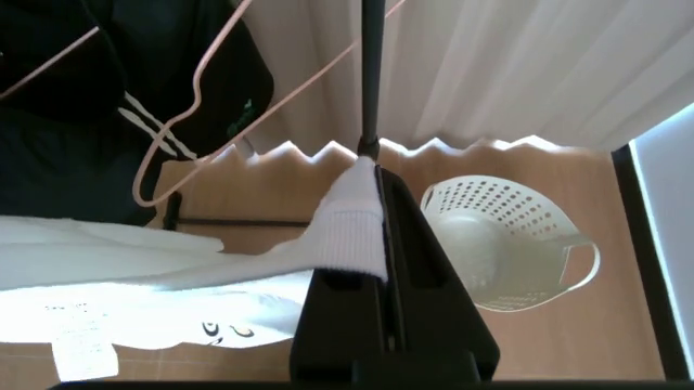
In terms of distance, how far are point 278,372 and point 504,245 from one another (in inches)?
34.96

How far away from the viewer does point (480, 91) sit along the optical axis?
1.03 m

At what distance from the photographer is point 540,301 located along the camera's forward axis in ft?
3.03

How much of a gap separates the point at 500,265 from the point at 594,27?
2.466ft

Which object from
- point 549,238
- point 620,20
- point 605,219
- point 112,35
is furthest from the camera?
point 605,219

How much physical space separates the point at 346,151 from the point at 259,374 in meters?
0.86

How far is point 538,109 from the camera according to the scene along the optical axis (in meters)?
1.11

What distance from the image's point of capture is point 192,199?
135.6 cm

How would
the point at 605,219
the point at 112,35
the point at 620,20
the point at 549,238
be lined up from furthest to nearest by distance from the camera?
the point at 605,219 → the point at 549,238 → the point at 620,20 → the point at 112,35

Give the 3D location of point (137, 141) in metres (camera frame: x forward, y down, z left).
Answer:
(0.509, -0.079, 0.302)

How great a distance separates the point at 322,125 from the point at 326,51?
36.5cm

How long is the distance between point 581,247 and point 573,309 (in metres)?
0.31

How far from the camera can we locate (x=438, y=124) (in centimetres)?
122.4

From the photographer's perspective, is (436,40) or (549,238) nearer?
(436,40)

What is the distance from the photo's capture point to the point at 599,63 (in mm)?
896

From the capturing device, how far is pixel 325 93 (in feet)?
3.64

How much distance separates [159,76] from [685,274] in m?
1.46

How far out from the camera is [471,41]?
33.52 inches

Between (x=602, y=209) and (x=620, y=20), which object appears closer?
(x=620, y=20)

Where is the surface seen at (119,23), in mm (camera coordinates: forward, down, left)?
(431, -215, 278)

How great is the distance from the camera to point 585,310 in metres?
1.19

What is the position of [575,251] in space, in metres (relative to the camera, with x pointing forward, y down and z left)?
(1.006, 0.163, -0.672)

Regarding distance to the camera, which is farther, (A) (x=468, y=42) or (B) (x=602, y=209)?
(B) (x=602, y=209)
